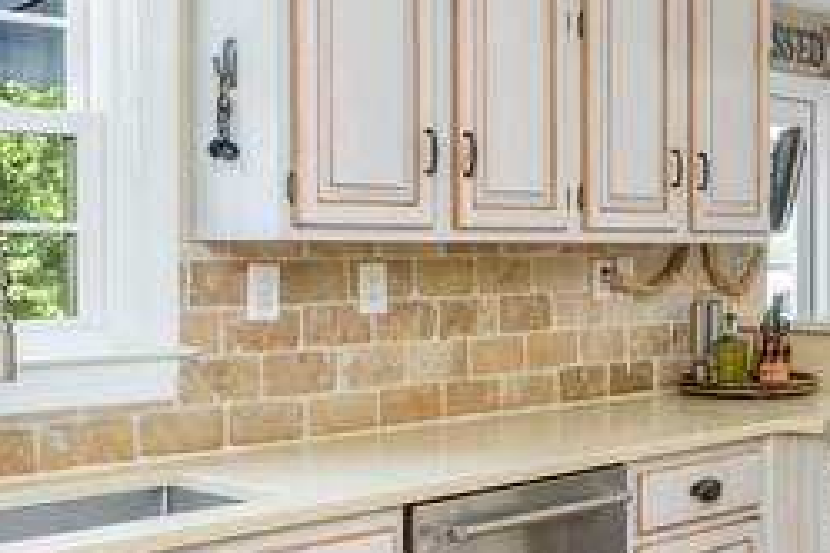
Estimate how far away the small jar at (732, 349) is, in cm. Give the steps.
Edge pixels: (730, 312), (730, 385)
True size ~ 20.3 cm
Size in pixels = 385 - 312 = 73 px
Focal length ~ 1510 px
Depth = focal length * true size / size in pixels = 1510 * 20.3 / 73 = 419.9 cm
